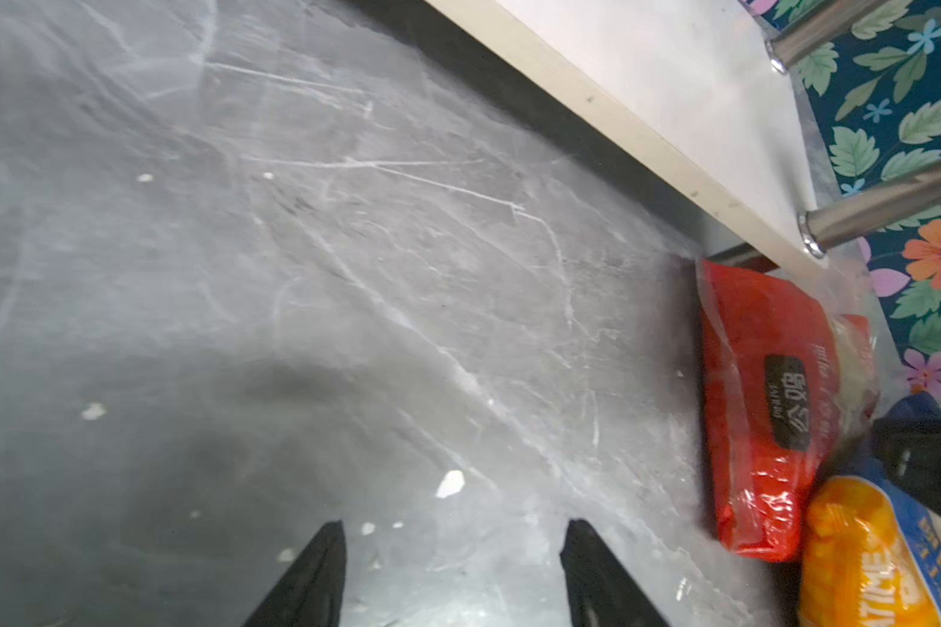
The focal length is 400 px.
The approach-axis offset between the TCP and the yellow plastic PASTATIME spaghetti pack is five centimetres.
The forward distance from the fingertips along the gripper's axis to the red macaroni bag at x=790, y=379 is thirteen centimetres.
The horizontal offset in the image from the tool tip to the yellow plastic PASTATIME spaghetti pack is twenty-one centimetres to the right.
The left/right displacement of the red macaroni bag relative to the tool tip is nineteen centimetres to the right.
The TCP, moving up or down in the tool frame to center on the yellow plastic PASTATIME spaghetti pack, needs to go twelve centimetres down.
